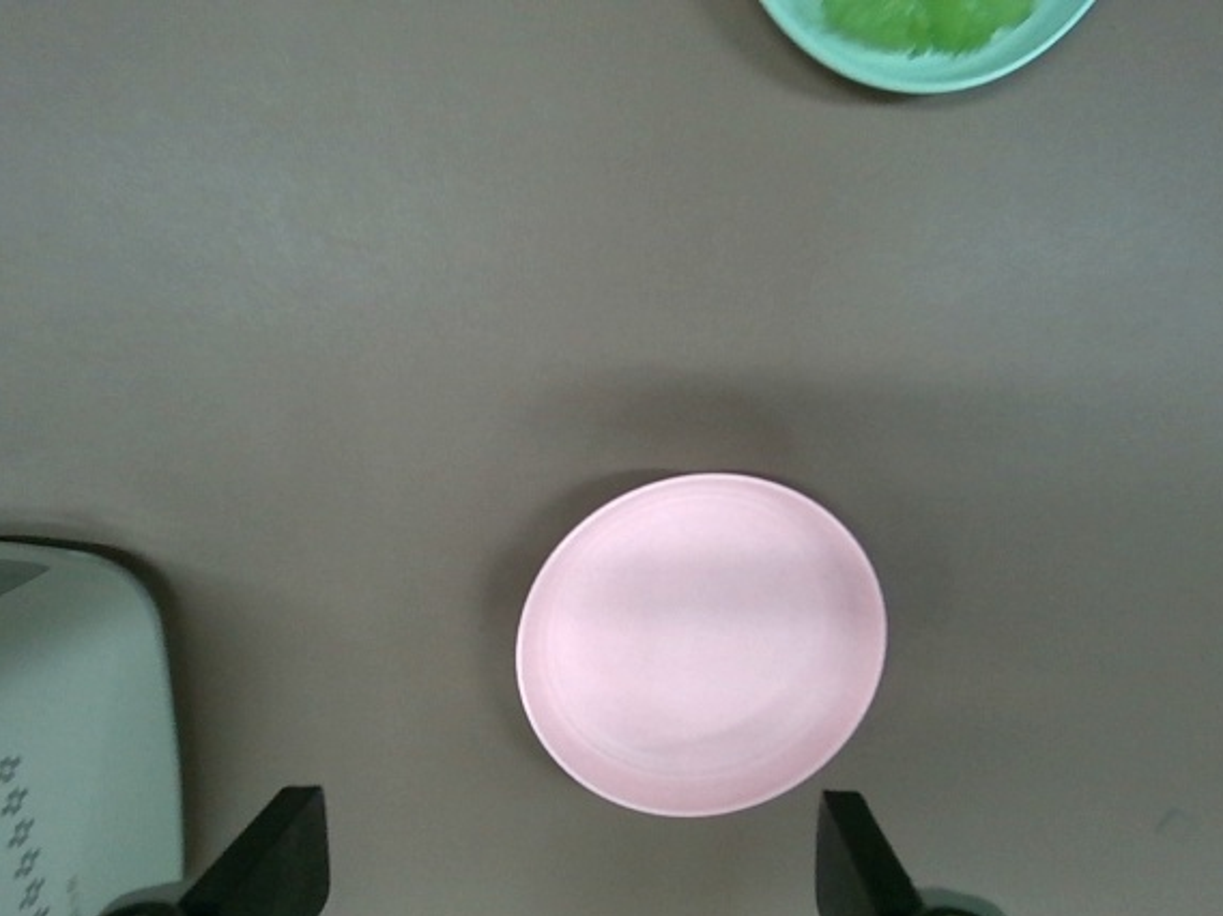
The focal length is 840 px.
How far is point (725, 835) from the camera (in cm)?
50.7
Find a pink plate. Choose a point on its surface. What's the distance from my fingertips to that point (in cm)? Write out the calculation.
Where the fingertips would meet: at (571, 840), depth ≈ 16.4 cm
Pink plate: at (699, 639), depth ≈ 46.8 cm
Forward = object depth - fingertip depth = 46.8 - 16.4 = 30.4 cm
Right of the fingertips ≈ 5.3 cm
Down from the fingertips ≈ 0.2 cm
Total distance = √(forward² + right² + down²) = √(30.4² + 5.3² + 0.2²) = 30.9 cm
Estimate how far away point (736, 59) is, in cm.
39.2
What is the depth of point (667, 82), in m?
0.392
